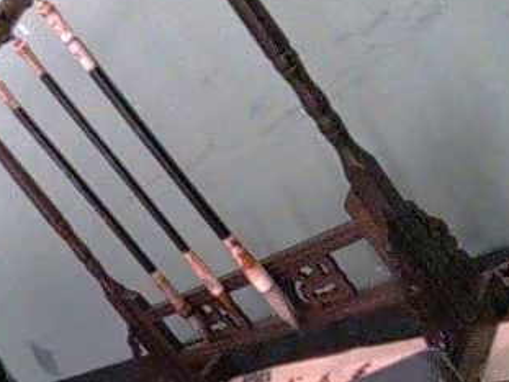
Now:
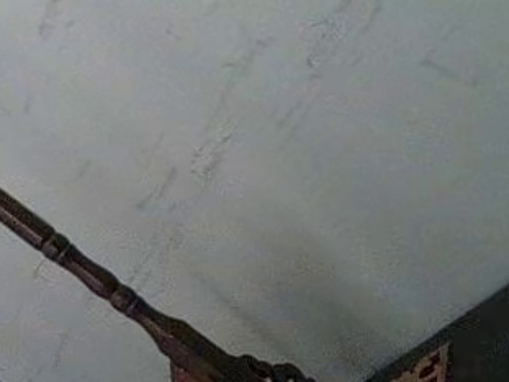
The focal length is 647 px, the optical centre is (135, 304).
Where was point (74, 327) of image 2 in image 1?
[224, 139]
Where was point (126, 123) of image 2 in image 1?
out of view
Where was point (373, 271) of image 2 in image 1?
out of view
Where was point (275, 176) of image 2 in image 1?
[486, 43]
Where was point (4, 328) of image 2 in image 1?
[154, 124]
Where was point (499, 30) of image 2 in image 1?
out of view
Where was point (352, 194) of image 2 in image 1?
out of view
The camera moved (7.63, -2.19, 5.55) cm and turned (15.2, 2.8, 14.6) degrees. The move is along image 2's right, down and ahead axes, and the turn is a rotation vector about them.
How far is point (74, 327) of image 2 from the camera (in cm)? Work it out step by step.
Same point in image 1: (224, 139)
Lens distortion: small
Without the rotation = (224, 139) rotated by (-15.2, -2.8, -14.6) degrees = (168, 300)
Parallax in x = 168 - 74 = 94 px
Pixels from centre = 168 - 135 = 33 px
Depth = (focal length * move right - pixels from centre * move ahead) / parallax = (647 * 7.63 - 33 * 5.55) / 94 = (4936.61 - 183.15) / 94 = 4753.46 / 94 = 50.6 cm
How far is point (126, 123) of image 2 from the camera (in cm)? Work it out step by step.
Same point in image 1: out of view, so can't triangulate
Estimated depth ≈ 37.8 cm
